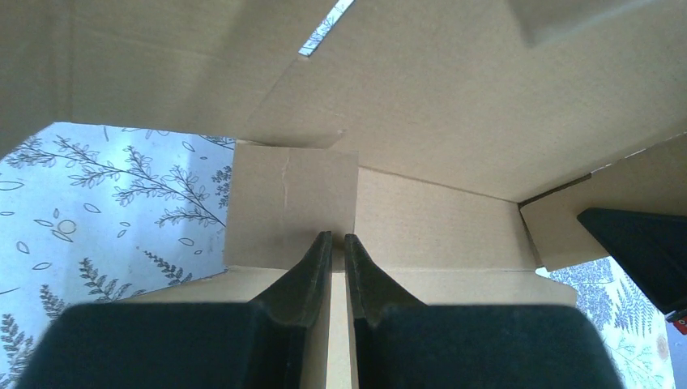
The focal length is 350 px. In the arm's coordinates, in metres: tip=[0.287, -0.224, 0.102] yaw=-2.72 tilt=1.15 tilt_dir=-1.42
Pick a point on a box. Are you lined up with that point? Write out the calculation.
Box: pixel (440, 129)
Where the gripper would land, going straight down: (336, 242)
Error right in the image: about 0.047 m
Error up in the image: about 0.056 m
Image right, in the arm's axes = (cos(yaw), sin(yaw)) = (cos(-2.72), sin(-2.72)) = (-0.912, -0.409)
Image up, in the arm's axes = (-sin(yaw), cos(yaw)) = (0.409, -0.912)
Move = error right * image right + error up * image up = 0.047 * (-0.912, -0.409) + 0.056 * (0.409, -0.912) = (-0.020, -0.070) m
Goal = tip + move = (0.287, -0.224) + (-0.020, -0.070) = (0.267, -0.294) m
Length of the move = sqrt((-0.020)^2 + (-0.070)^2) = 0.073 m
Lined up (within 0.02 m)? 0.073 >= 0.02, so no
